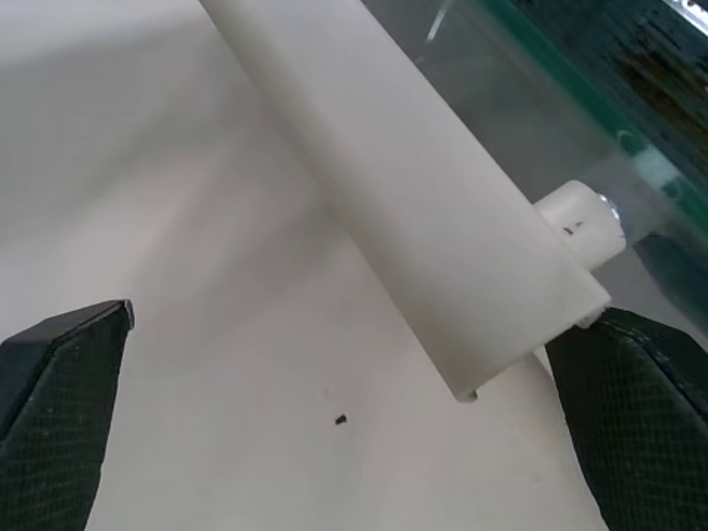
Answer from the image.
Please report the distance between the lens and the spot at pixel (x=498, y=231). Around 7.9 cm
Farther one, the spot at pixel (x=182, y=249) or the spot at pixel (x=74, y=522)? The spot at pixel (x=182, y=249)
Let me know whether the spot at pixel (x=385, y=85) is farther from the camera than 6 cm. Yep
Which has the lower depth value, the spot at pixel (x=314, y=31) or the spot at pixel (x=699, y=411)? The spot at pixel (x=699, y=411)
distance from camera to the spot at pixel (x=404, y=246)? Around 8.3 cm
